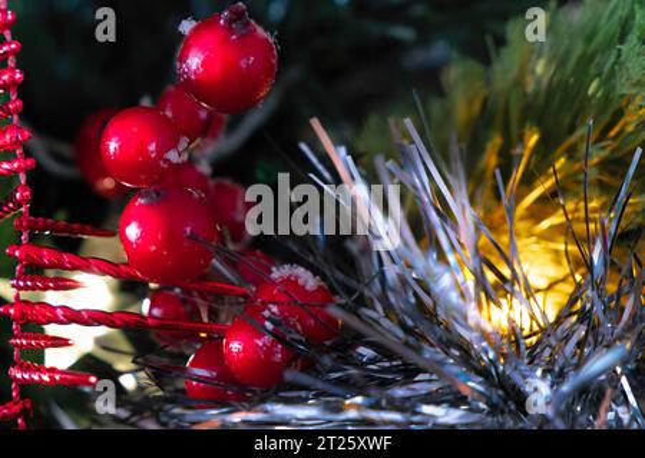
Q: I want to know how far the red berry cluster at 264,337 is from the camera. [meters] Tell me briefly.
A: About 0.161 metres.
Q: I want to know how far the shiny plastic berry at 168,234 is from the camera. [meters] Tell me briefly.
A: About 0.163 metres.
Q: I want to know how far the red twisted icicle ornament at 49,375 is from the camera. [meters] Tell me briefly.
A: About 0.167 metres.
Q: I want to know how far the spot at 146,203 is from the camera. [meters] Tell me briefly.
A: About 0.165 metres.
Q: I want to know how far the spot at 609,319 is from the camera. [meters] Tell me briefly.
A: About 0.154 metres.
Q: I want to know how far the spot at 265,307 is from the camera. [meters] Tell me briefly.
A: About 0.162 metres.
Q: depth from camera for the spot at 578,27
[meters] Tell me briefly.
A: I'd say 0.184 metres.
Q: Tell me how far it is between the shiny plastic berry at 168,234 and the red twisted icicle ornament at 49,375. [meters] Tell me briefly.
A: approx 0.027 metres
